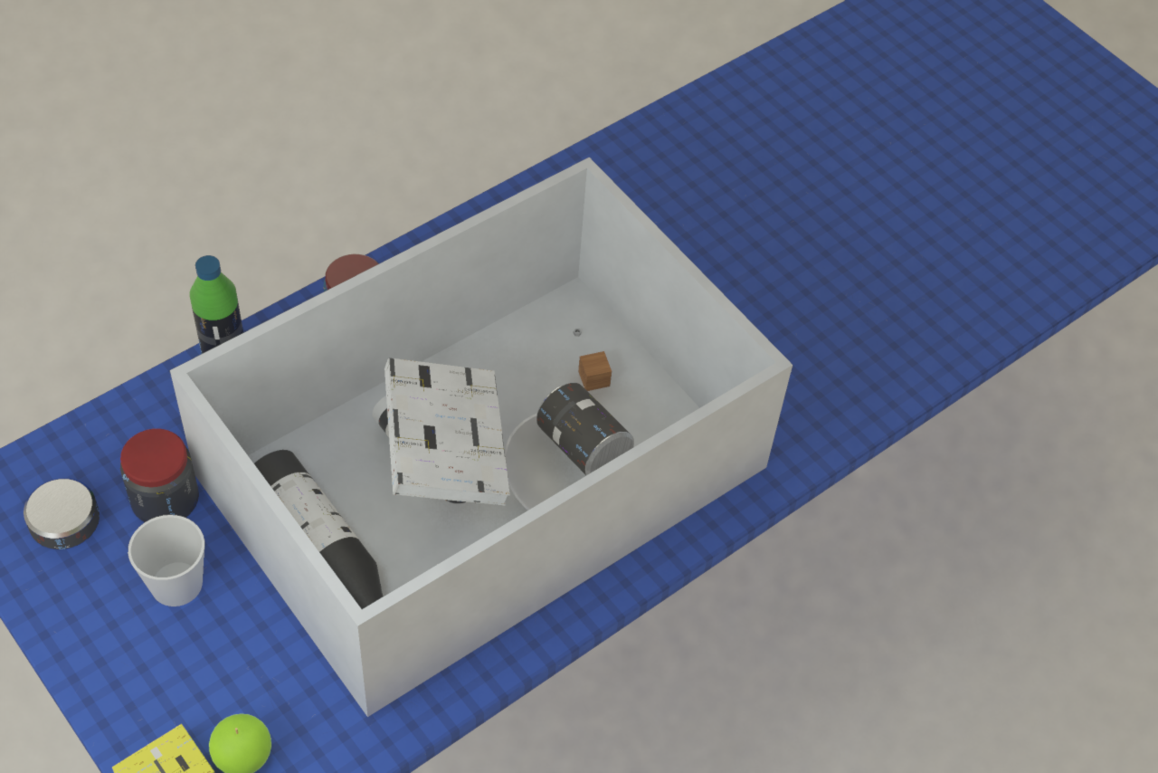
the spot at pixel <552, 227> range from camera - 223cm
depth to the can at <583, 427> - 207cm
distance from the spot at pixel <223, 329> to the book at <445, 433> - 38cm
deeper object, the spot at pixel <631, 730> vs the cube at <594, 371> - the spot at pixel <631, 730>
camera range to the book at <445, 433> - 198cm
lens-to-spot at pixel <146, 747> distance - 190cm
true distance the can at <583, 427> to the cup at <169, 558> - 52cm
